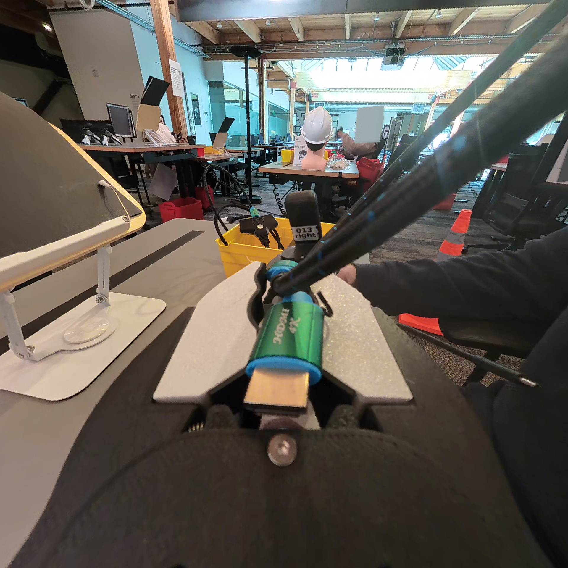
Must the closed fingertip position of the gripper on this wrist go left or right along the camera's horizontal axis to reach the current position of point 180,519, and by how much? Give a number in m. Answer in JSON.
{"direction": "left", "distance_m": 0.018}

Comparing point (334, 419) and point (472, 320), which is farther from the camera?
point (472, 320)

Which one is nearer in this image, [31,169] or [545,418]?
[545,418]

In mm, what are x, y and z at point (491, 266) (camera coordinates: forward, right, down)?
(349, 305, -25)

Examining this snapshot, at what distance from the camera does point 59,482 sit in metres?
0.05

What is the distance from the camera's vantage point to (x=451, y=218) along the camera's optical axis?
3.65 m

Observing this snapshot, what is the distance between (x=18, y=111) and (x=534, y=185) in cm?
98.1

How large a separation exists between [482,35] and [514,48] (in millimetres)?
7637

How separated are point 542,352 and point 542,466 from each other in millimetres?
107

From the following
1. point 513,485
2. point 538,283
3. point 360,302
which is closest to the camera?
point 360,302

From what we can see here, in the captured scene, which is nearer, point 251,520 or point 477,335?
point 251,520

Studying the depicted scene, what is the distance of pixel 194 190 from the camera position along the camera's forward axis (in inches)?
136.10

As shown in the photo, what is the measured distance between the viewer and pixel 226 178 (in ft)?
14.12

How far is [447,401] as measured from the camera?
6.1 centimetres

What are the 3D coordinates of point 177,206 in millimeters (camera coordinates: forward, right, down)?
(2681, -1203, -867)

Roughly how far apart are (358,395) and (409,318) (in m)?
1.62

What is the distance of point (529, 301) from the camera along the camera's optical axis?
0.33 meters

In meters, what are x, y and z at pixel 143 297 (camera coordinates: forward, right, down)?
(0.499, -0.295, 0.028)

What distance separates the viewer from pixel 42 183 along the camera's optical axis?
336 mm

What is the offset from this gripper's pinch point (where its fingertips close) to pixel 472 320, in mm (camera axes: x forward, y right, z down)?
(220, 288, 67)

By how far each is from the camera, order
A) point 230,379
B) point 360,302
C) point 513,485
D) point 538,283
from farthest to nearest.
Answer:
1. point 538,283
2. point 513,485
3. point 360,302
4. point 230,379

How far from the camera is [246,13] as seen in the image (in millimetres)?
3328

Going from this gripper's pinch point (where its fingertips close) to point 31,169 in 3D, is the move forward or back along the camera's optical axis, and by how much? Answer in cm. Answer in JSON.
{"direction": "forward", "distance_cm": 19.2}

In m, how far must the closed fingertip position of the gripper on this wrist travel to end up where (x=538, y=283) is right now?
0.39

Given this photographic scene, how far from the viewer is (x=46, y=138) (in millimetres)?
379

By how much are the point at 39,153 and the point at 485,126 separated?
0.54 meters

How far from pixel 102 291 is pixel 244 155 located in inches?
180.41
